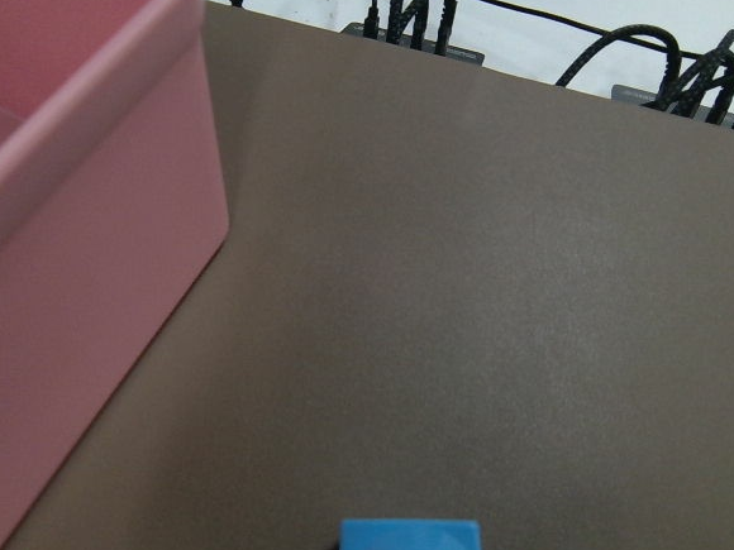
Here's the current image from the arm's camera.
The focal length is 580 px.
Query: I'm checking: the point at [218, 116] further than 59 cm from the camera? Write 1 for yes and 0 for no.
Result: 0
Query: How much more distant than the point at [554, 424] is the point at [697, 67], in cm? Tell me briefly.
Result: Around 11.2 cm, I think.
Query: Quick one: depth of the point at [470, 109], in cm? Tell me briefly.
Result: 24.4 cm from the camera.
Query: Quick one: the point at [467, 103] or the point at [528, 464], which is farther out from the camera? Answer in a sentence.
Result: The point at [467, 103] sits farther back.
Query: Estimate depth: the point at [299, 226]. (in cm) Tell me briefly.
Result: 21.4 cm from the camera.
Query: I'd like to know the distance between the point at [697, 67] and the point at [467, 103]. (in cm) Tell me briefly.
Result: Roughly 13.6 cm in a straight line.
